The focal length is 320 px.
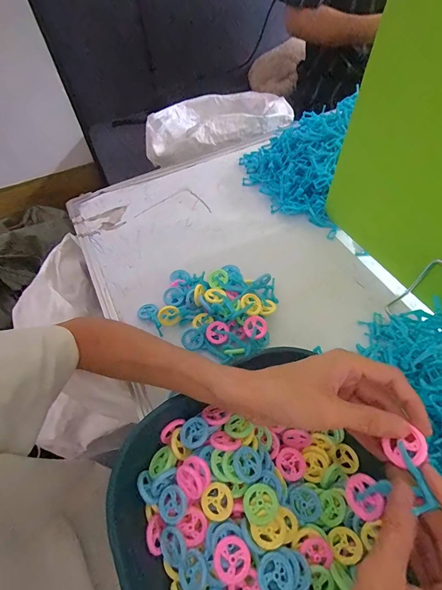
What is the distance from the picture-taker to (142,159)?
4.350 ft

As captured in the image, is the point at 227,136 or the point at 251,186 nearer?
the point at 251,186

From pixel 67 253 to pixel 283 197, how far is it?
0.40 meters

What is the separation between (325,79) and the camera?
911 mm

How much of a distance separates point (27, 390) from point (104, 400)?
170 mm

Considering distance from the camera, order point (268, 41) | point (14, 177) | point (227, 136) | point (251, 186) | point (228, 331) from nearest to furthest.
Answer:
point (228, 331)
point (251, 186)
point (227, 136)
point (268, 41)
point (14, 177)

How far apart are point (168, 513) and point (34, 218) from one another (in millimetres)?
1082

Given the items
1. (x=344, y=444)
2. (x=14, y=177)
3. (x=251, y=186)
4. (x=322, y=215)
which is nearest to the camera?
(x=344, y=444)

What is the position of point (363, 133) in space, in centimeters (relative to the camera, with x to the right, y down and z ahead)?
(19.4, -21.9, 43.1)

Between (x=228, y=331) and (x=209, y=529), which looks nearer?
(x=209, y=529)

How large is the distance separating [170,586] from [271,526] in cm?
9.9

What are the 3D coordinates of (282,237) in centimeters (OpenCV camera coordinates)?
(10.3, -9.6, 53.1)

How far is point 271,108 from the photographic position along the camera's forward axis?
2.443ft

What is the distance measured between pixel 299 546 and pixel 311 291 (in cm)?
30.7

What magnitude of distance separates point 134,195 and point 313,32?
69.9cm

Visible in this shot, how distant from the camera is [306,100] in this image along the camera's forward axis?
962 millimetres

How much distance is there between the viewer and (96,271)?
50.7 centimetres

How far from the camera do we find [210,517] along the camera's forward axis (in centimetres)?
27.9

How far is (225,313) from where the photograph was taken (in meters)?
0.42

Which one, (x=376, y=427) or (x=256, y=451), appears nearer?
(x=376, y=427)

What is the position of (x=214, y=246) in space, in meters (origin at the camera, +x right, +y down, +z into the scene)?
(-0.011, -0.080, 0.523)

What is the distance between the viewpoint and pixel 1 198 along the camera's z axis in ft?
3.73

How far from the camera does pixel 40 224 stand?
104.7cm
